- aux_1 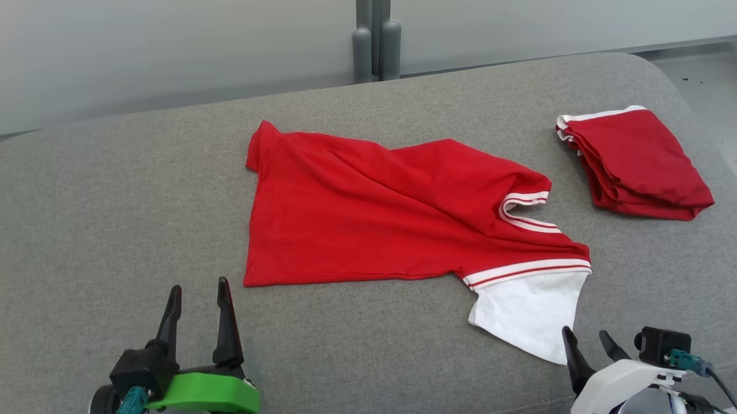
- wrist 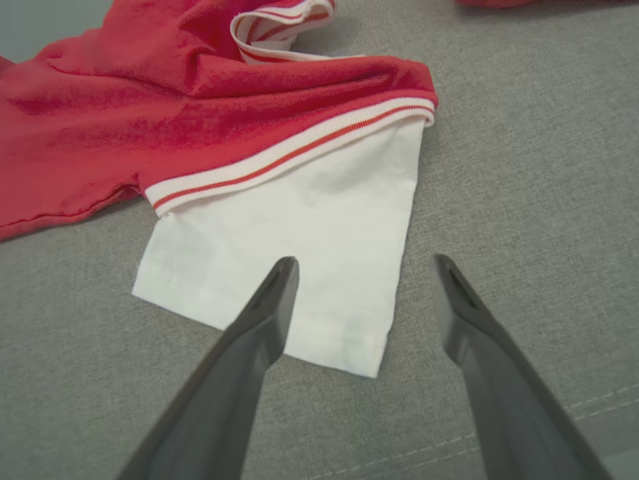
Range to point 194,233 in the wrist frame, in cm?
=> 17.6 cm
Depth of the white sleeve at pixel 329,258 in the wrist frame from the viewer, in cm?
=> 15.7 cm
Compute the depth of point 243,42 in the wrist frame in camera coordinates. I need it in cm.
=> 19.6 cm
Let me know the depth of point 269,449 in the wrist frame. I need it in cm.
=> 14.2 cm
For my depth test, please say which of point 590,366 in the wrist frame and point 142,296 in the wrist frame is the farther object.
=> point 142,296 in the wrist frame
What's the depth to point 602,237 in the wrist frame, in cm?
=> 12.9 cm
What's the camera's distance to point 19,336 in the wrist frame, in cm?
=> 19.1 cm
